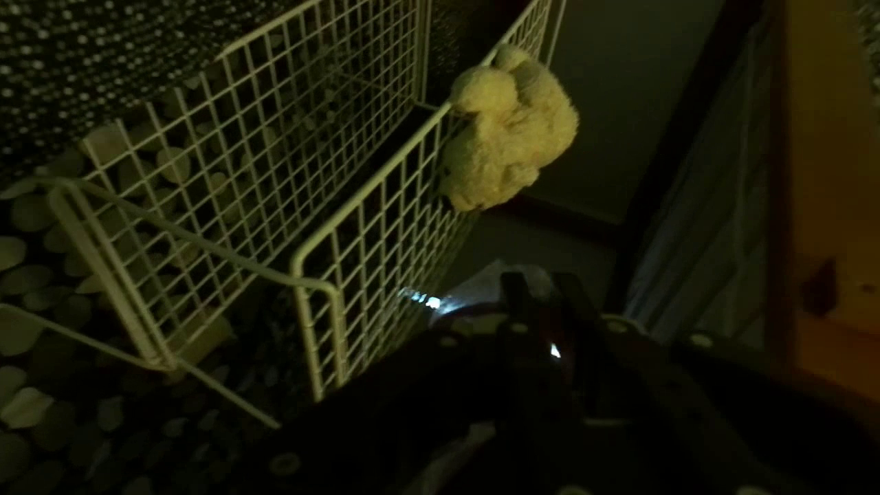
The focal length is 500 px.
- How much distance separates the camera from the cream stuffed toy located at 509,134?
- Around 409 millimeters.
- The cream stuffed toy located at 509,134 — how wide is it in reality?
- Around 95 millimeters.
